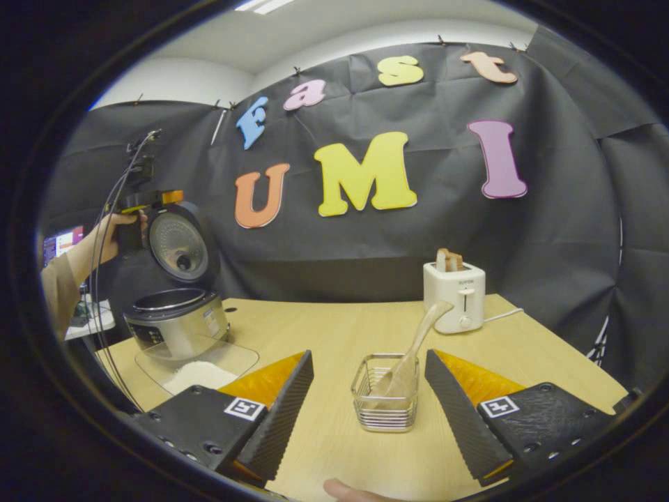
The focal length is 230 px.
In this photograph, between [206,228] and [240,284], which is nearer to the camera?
[206,228]

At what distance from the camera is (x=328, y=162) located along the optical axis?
0.821 m

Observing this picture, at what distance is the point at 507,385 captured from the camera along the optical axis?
0.068 meters

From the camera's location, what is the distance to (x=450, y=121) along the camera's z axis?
596mm

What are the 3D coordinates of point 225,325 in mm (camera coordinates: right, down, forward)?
(-287, 206, 514)

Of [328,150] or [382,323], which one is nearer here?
[382,323]

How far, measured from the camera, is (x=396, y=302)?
0.766m

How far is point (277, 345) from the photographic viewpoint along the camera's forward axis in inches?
20.20

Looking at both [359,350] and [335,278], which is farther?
[335,278]

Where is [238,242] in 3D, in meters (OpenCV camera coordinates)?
(-0.457, -0.053, 1.032)

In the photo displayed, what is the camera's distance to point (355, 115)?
0.770 meters

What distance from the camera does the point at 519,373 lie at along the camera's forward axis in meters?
0.239

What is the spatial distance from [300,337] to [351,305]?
278 mm

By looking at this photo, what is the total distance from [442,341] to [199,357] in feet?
1.786

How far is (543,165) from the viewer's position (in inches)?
18.03

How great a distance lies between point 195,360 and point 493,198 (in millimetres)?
911

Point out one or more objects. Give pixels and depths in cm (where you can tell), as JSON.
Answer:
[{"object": "wooden spoon", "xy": [402, 375], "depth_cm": 21.3}, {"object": "wooden table", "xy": [311, 328], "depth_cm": 61.8}, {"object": "white toaster", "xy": [458, 296], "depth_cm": 43.4}, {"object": "rice cooker", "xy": [175, 324], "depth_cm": 33.9}, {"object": "wire chopstick holder", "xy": [387, 403]}]

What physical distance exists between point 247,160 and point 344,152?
0.576 meters
